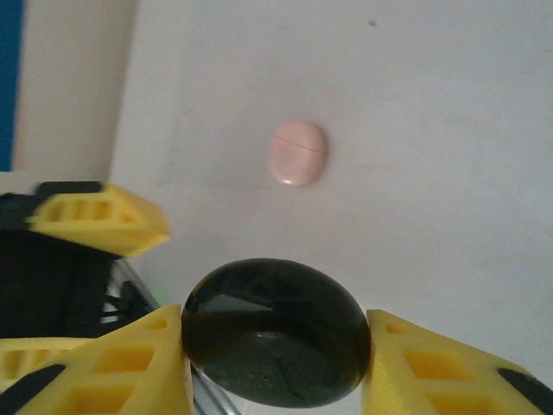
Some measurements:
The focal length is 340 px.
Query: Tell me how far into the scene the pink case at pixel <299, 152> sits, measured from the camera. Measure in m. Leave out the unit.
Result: 0.245
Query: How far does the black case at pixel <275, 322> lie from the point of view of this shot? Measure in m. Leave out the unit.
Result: 0.071
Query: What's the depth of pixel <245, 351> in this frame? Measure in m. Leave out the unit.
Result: 0.076
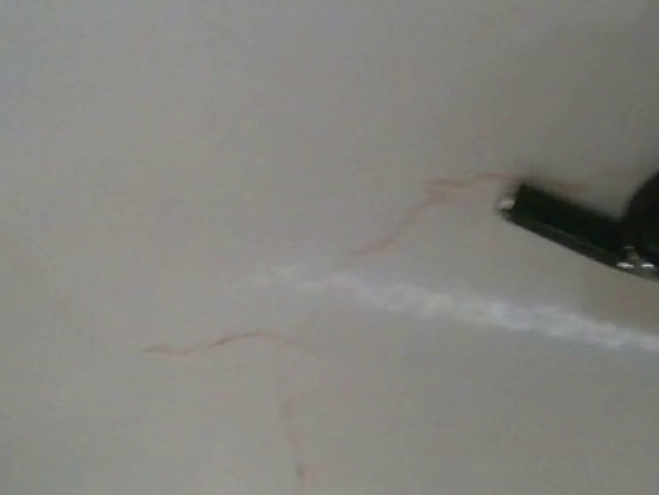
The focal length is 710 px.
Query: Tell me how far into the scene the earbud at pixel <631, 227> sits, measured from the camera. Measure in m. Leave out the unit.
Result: 0.097
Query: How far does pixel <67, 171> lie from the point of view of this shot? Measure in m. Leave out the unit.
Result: 0.147
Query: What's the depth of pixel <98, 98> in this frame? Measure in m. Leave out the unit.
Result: 0.135
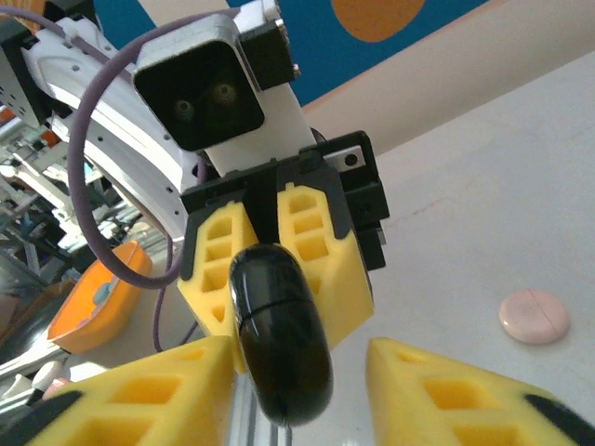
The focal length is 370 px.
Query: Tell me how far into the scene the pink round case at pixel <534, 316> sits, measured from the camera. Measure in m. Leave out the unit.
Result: 0.300
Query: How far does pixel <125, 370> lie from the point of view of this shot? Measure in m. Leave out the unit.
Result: 0.072
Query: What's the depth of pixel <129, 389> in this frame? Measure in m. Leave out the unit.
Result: 0.069
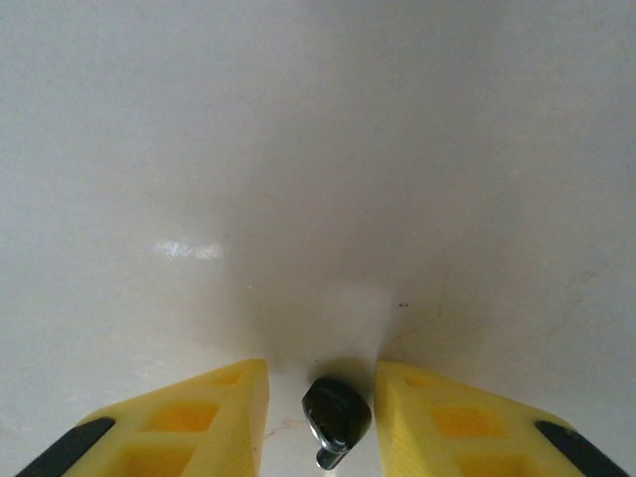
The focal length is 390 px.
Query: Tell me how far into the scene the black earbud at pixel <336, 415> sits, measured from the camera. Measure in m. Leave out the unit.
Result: 0.090
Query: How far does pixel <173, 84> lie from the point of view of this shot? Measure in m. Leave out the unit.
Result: 0.065
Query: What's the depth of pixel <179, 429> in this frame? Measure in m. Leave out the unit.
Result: 0.069
